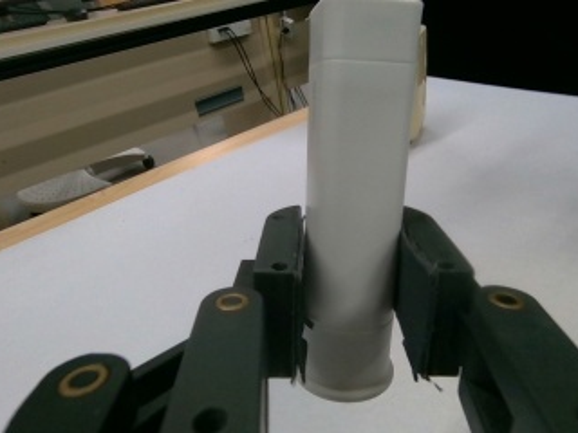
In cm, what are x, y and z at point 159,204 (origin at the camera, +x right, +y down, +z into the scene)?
(-12.9, -1.2, 39.9)

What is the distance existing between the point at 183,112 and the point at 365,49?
5.064 feet

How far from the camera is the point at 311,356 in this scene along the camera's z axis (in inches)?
3.51

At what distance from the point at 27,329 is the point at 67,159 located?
1223 mm

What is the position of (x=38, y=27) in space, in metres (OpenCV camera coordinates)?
(-0.802, -0.607, 1.285)

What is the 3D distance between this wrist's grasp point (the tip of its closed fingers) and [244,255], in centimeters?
20.2

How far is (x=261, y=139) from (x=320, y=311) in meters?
0.440

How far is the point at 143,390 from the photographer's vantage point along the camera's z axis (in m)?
0.065

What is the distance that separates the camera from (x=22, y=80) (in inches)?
46.79

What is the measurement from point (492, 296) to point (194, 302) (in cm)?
23.4

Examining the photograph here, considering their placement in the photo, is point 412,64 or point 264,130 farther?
point 264,130

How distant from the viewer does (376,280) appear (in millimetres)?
80

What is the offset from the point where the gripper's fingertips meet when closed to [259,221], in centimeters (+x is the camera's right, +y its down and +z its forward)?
(-4.0, -0.4, 23.1)

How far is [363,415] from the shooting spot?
18.6 cm

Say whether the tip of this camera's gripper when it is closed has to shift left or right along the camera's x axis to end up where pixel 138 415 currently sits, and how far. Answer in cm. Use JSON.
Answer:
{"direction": "left", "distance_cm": 3.9}

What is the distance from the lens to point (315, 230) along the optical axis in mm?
81

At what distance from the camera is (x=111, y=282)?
1.014ft

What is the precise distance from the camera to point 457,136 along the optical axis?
0.417m

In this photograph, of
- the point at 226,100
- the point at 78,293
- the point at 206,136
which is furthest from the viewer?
the point at 206,136

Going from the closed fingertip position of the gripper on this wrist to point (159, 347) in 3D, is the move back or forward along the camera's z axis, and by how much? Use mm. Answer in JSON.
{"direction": "forward", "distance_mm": 132}

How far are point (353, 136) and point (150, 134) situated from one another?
59.74 inches

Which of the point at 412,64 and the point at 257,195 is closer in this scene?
the point at 412,64

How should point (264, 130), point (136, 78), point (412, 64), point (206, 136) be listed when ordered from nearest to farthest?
point (412, 64), point (264, 130), point (136, 78), point (206, 136)

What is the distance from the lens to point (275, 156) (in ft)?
1.485

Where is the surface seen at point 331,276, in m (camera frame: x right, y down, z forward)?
(0.009, 0.012, 0.080)

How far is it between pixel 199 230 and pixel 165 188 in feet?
0.341

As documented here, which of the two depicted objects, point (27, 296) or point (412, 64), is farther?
point (27, 296)
